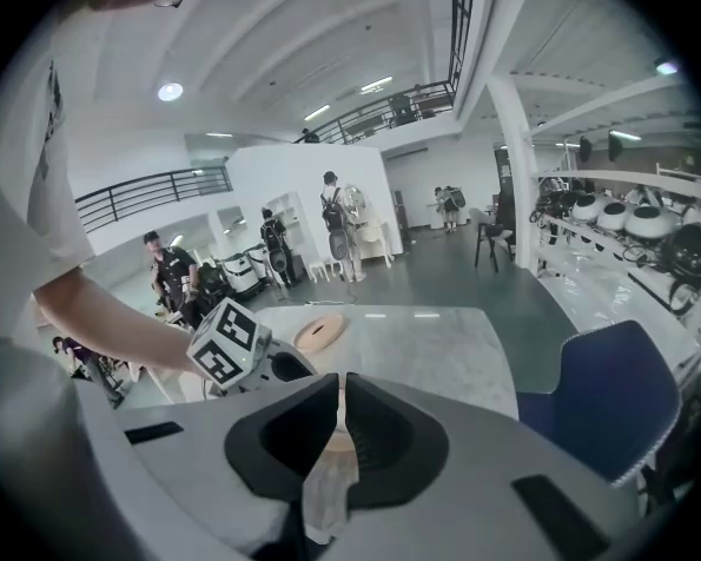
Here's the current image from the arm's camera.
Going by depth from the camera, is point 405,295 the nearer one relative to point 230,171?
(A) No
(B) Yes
(B)
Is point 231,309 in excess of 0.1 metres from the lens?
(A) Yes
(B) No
(A)
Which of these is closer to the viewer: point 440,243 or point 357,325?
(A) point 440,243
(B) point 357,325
(B)
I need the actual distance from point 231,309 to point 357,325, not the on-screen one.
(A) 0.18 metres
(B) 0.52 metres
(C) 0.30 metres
(B)
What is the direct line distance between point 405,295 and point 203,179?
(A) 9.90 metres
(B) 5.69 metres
(B)
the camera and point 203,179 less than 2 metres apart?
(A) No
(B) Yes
(A)
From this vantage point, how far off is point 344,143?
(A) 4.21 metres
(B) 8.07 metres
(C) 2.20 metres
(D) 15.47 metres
(A)
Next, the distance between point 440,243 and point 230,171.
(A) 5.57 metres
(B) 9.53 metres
(A)
